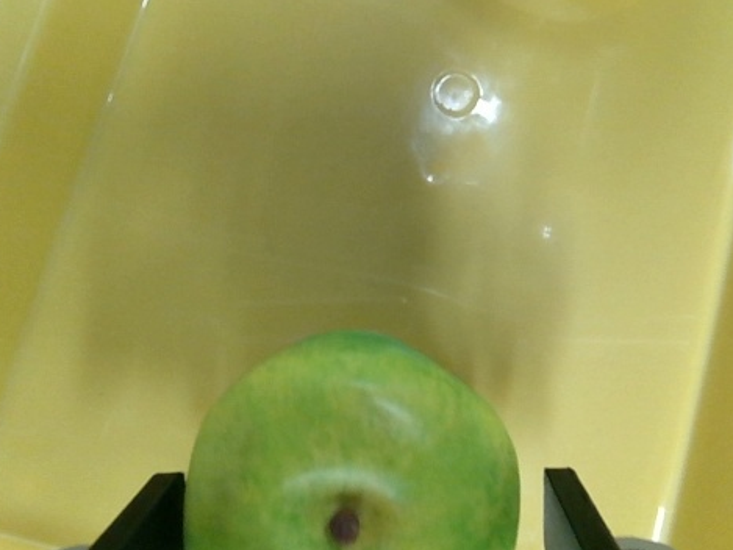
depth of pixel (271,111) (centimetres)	19.7
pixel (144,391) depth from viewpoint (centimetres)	18.8
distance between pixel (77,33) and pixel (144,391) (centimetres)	10.7
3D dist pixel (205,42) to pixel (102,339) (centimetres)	10.0
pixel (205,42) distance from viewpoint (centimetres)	19.8
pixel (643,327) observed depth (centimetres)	19.9
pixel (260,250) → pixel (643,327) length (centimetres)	13.0
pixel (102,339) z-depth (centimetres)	18.8
